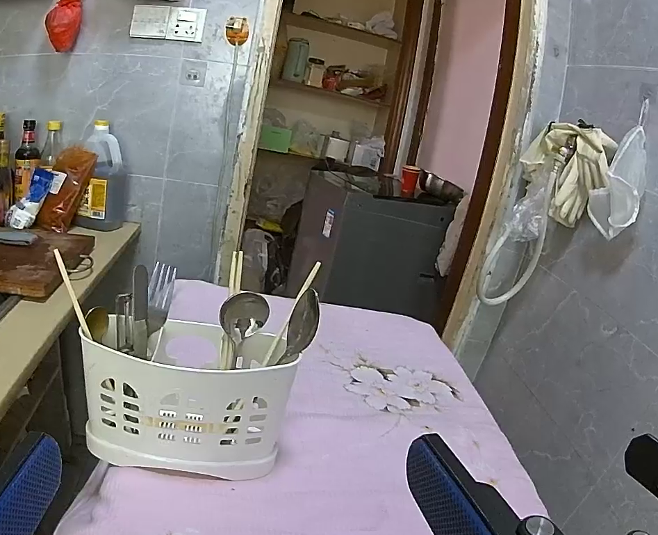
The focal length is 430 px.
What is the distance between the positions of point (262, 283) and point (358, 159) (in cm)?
84.0

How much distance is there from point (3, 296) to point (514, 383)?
1241mm

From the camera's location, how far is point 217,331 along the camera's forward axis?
1.225 ft

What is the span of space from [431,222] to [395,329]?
0.884m

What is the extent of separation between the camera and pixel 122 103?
34.33 inches

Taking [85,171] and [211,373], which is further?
[85,171]

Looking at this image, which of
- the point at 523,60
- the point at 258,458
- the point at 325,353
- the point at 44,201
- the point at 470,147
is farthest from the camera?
the point at 470,147

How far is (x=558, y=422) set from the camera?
916 millimetres

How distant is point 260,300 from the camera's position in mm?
367

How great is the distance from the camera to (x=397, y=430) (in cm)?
49.1

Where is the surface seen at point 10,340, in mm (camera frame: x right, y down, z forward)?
(-394, 84, 421)

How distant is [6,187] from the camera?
76.1cm

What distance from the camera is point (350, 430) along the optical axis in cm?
47.0

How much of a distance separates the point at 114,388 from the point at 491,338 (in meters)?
1.198

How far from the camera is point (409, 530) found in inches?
13.53

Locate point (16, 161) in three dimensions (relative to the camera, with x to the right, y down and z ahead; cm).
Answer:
(-72.1, -28.1, 79.7)

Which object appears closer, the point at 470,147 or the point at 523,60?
the point at 523,60

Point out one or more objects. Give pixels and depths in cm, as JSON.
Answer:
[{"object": "white slotted plastic caddy", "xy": [190, 394], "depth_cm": 31.3}, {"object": "knife", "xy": [141, 305], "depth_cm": 34.1}]
